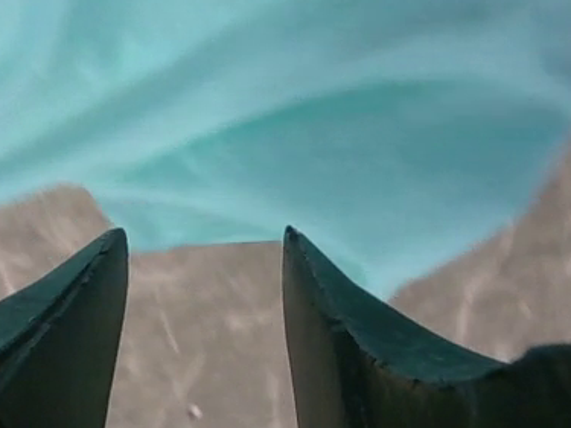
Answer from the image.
Query: how much further forward from the jaw tips to the teal cloth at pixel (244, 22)
Result: 9.0 centimetres
Query: Give me the side offset to the teal cloth, measured from the fingertips.
Result: right: 1.2 centimetres
